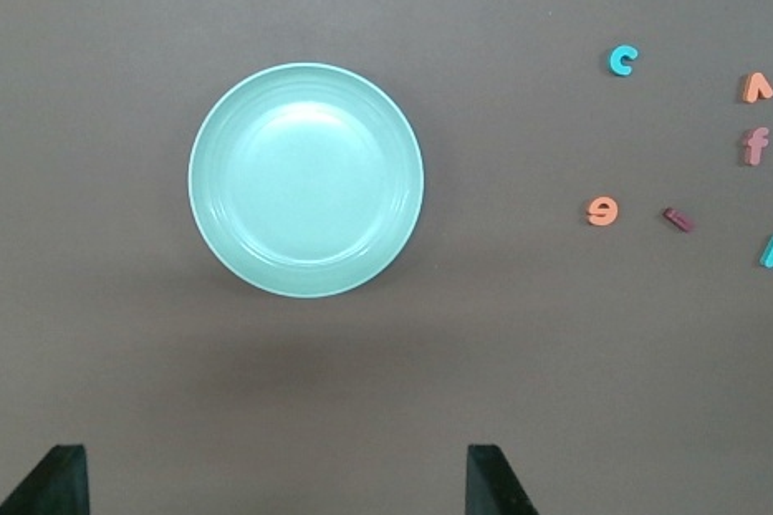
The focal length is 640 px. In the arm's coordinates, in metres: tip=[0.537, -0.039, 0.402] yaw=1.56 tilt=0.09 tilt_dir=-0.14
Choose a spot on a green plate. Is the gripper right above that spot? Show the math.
Green plate: pixel (305, 181)
Spot straight below the gripper: (312, 206)
Gap right in the picture: about -0.005 m
Gap up in the picture: about 0.022 m
Picture right, in the arm's axes = (cos(yaw), sin(yaw)) = (cos(1.56), sin(1.56)) = (0.011, 1.000)
Picture up, in the arm's axes = (-sin(yaw), cos(yaw)) = (-1.000, 0.011)
Move = gap right * picture right + gap up * picture up = -0.005 * (0.011, 1.000) + 0.022 * (-1.000, 0.011) = (-0.022, -0.005) m
Goal = tip + move = (0.537, -0.039) + (-0.022, -0.005) = (0.515, -0.044) m
Distance to move = sqrt((-0.022)^2 + (-0.005)^2) = 0.023 m
Lined up (within 0.02 m)? 0.023 >= 0.02, so no
